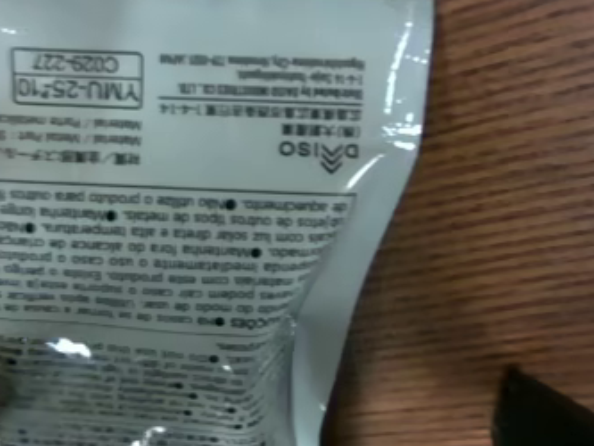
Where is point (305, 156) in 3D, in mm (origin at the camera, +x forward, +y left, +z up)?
(70, -1, 8)

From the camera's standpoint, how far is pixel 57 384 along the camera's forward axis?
0.270 feet

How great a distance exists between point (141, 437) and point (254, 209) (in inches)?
1.71

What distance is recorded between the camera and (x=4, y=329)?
0.251 feet

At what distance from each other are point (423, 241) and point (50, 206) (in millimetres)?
53

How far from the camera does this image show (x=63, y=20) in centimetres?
6.2

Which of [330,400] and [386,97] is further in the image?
[330,400]

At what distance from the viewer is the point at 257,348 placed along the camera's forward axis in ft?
0.266

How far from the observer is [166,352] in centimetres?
8.0

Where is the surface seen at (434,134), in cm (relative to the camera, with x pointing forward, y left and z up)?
(7.9, -1.8, 1.2)

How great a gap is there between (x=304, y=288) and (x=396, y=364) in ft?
0.106

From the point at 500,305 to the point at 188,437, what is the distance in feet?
0.170

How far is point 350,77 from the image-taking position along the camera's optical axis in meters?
0.069

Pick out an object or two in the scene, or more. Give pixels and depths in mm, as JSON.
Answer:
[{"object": "pouch", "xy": [141, 223], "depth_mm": 71}]

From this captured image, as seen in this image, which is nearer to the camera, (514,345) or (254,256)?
(254,256)

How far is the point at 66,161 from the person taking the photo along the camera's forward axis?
0.219 ft

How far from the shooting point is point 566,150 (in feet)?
0.259

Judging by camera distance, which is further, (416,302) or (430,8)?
(416,302)
